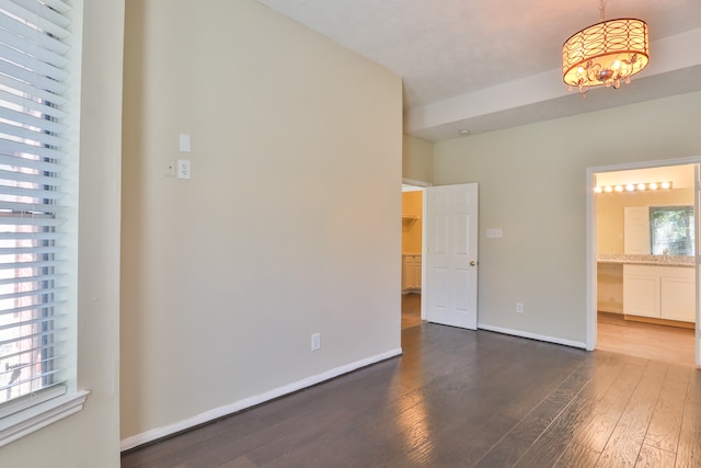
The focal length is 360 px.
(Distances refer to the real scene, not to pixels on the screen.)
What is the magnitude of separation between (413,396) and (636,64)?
8.74 feet

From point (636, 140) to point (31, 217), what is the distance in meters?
4.87

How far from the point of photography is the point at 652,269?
4.96 metres

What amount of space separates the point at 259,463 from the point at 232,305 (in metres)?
0.95

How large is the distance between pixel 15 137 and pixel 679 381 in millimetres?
4741

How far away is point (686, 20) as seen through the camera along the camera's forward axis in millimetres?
2680

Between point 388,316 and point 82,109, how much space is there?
2917 mm

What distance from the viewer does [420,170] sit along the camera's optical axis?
502cm

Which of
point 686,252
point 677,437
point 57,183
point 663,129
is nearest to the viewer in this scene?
point 57,183

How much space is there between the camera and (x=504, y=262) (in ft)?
15.1

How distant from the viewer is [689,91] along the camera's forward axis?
3.34 meters

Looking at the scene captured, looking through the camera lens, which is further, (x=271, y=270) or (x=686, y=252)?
(x=686, y=252)

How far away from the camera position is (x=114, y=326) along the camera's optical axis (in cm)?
169

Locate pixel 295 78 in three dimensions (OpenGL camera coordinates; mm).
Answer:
(-429, 1207, -2762)

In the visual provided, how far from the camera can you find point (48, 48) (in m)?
1.50

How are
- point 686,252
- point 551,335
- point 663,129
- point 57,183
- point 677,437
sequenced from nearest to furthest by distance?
1. point 57,183
2. point 677,437
3. point 663,129
4. point 551,335
5. point 686,252

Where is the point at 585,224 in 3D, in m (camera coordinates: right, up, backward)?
(2.62, 0.11, -3.97)

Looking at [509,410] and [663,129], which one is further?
[663,129]

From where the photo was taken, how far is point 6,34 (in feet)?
4.42

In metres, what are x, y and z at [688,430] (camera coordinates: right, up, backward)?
(2.15, -1.25, -2.27)

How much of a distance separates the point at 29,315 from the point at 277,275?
143 centimetres

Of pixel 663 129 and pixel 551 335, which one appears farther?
pixel 551 335

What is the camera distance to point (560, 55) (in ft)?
10.5
